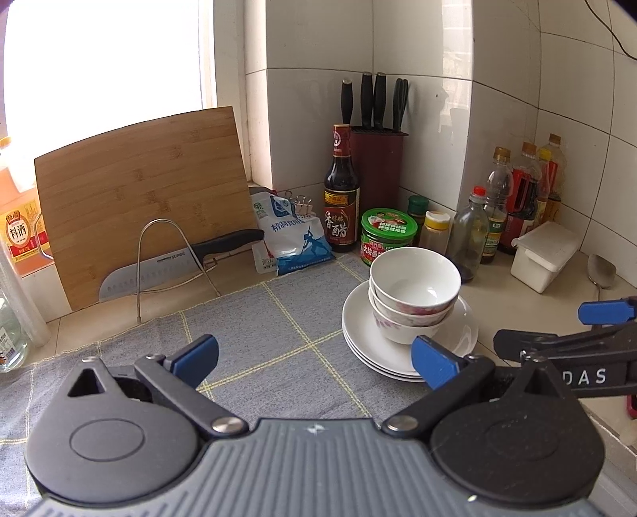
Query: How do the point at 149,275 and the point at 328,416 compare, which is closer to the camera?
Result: the point at 328,416
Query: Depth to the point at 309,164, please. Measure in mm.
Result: ~585 mm
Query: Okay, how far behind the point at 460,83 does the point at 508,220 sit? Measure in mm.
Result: ~150 mm
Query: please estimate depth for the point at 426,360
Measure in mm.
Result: ~126 mm
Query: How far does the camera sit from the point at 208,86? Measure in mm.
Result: ~528 mm
